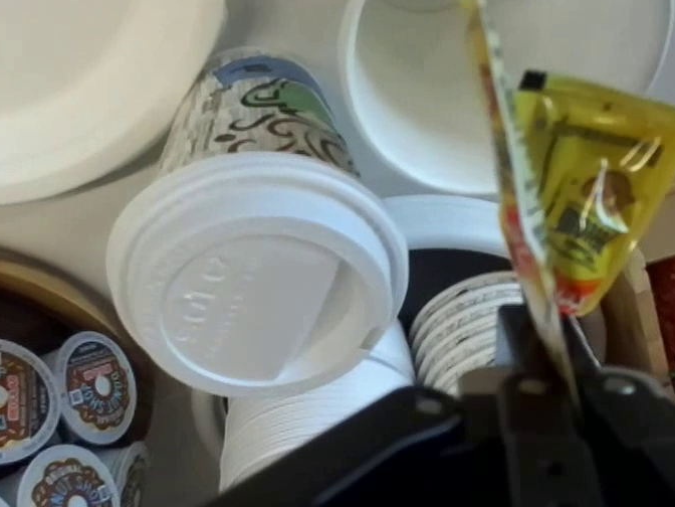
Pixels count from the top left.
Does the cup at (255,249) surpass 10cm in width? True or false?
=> false
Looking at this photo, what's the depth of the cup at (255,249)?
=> around 204mm
